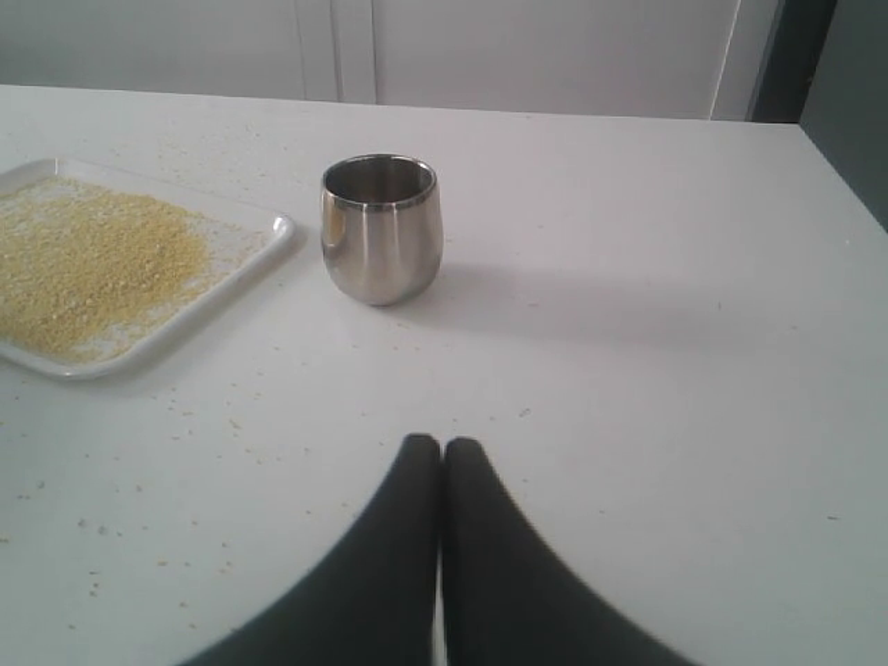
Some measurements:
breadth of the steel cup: 0.079 meters
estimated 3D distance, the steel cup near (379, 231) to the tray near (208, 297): 0.130 meters
